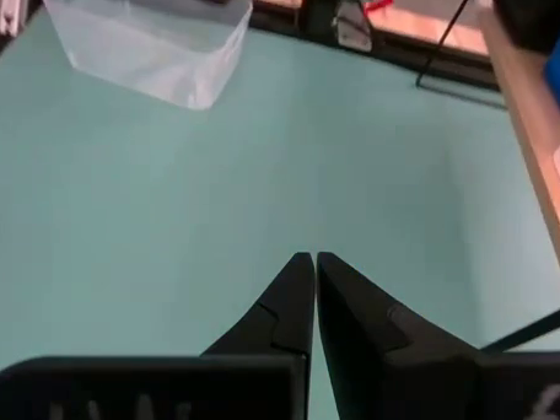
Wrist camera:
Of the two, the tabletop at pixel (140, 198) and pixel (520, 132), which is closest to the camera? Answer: Looking at the tabletop at pixel (140, 198) and pixel (520, 132), what sits nearer the lens is pixel (520, 132).
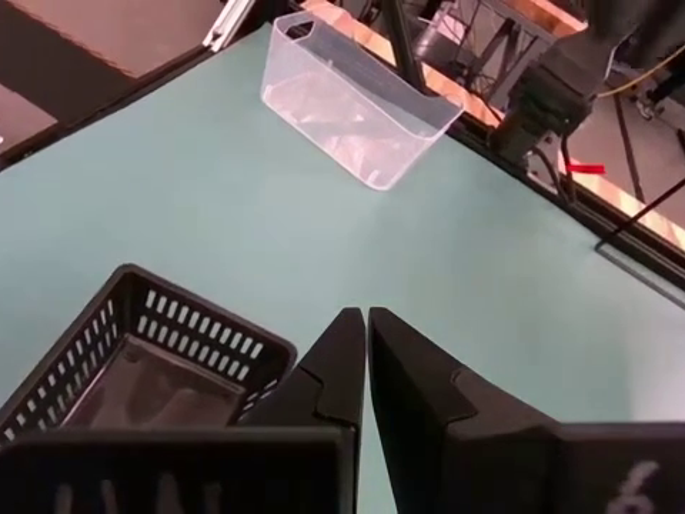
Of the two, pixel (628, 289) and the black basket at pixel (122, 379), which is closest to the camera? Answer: Looking at pixel (628, 289) and the black basket at pixel (122, 379), what sits nearer the lens is the black basket at pixel (122, 379).
